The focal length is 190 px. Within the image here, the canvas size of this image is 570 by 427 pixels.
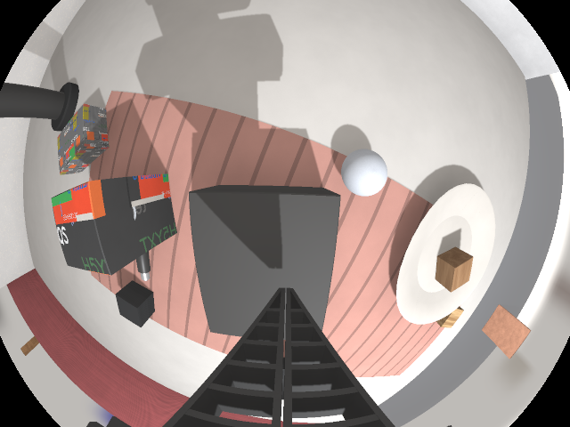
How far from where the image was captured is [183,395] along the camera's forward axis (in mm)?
288

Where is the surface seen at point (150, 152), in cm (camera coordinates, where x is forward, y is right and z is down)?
(16.6, -14.4, -6.6)

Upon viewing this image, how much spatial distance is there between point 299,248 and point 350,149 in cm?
10.6

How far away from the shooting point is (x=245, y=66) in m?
0.149

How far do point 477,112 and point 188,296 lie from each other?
0.464 m

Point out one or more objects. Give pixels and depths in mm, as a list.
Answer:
- block (453,269): 150 mm
- cube (135,303): 169 mm
- ball (364,173): 132 mm
- plug (143,266): 178 mm
- plate (437,236): 178 mm
- box (262,249): 121 mm

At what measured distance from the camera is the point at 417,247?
17.2 centimetres

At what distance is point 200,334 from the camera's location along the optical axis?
0.216 meters

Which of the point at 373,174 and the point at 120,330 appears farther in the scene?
the point at 120,330

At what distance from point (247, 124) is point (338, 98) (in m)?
0.090

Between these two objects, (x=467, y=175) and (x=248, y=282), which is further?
(x=467, y=175)

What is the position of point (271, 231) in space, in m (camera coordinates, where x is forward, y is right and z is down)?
(0.119, -0.009, 0.011)

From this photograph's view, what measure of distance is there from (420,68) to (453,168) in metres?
0.126

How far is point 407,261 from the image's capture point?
167 mm

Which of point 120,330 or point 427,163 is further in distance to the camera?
point 120,330

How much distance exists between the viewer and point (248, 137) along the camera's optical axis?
0.537 ft

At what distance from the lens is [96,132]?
0.454 feet

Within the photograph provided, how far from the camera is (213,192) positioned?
114 mm
